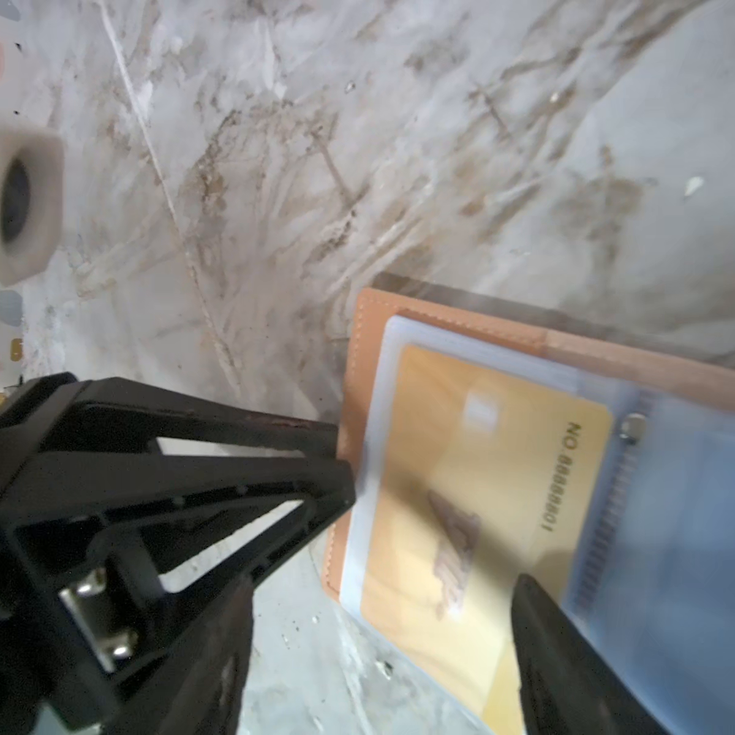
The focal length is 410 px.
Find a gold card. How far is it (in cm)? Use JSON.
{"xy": [494, 445], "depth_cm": 10.1}
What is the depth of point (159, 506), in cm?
9.9
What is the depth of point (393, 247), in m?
0.129
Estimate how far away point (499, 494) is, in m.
0.101
